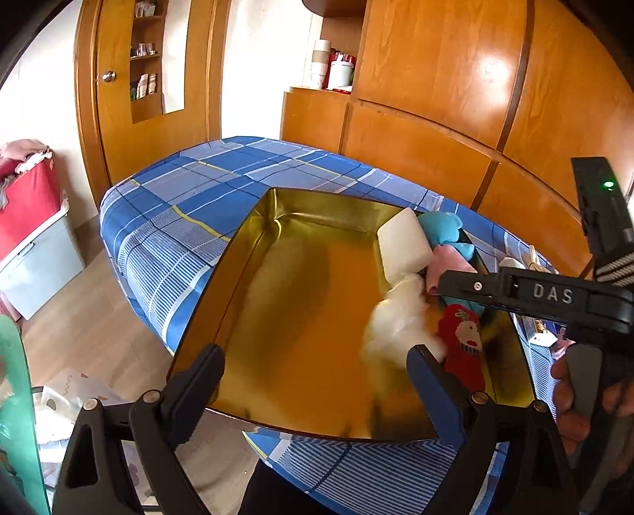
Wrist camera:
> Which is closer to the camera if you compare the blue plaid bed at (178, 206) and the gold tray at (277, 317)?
gold tray
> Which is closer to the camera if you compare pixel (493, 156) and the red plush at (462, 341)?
red plush at (462, 341)
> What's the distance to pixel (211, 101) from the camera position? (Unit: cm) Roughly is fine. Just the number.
127
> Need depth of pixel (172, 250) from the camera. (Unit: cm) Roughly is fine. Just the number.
26
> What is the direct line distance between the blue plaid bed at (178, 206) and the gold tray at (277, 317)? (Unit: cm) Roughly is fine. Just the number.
26
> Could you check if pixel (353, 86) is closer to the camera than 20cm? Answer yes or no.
no
